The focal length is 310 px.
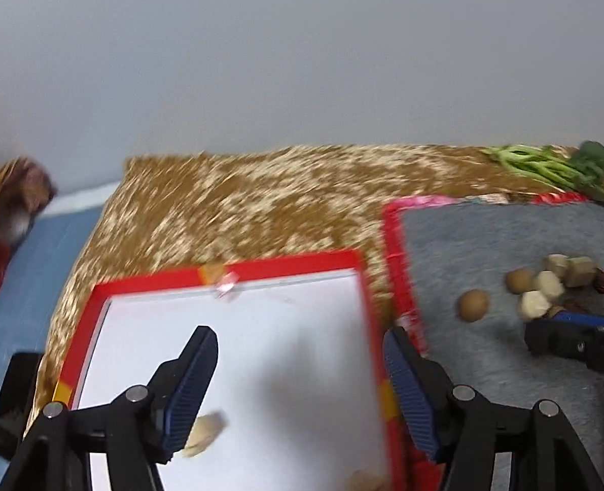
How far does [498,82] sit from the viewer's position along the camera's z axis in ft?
1.006

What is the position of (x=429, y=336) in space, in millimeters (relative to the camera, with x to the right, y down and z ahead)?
(90, 64, 202)

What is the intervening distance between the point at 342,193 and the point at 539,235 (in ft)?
0.702

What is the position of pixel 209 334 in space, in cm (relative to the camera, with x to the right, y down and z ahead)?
(-3.3, 3.1, 10.4)

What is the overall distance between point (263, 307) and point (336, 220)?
0.109 m

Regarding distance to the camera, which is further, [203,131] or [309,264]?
[203,131]

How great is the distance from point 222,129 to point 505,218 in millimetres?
362

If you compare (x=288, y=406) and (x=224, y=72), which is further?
(x=224, y=72)

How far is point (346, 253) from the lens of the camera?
0.245m

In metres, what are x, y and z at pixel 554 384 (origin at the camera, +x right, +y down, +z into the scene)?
(0.185, 0.101, 0.155)

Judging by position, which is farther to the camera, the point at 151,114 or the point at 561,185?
the point at 151,114

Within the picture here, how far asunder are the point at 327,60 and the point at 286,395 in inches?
13.65

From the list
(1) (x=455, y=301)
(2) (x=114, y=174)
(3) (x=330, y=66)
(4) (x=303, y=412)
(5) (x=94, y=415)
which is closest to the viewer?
(5) (x=94, y=415)

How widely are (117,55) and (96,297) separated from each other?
31.6 centimetres

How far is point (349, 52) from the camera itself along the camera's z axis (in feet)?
1.027

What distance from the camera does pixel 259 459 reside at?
16.4cm

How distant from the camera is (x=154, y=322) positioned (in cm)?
25.4

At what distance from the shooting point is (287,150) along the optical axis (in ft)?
1.308

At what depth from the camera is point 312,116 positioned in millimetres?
376

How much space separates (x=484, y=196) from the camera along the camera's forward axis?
285 millimetres

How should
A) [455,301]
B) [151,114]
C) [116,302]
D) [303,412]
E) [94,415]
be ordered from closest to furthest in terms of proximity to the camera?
1. [94,415]
2. [303,412]
3. [455,301]
4. [116,302]
5. [151,114]

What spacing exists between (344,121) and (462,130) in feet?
0.534

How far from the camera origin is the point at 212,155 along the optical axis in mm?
418
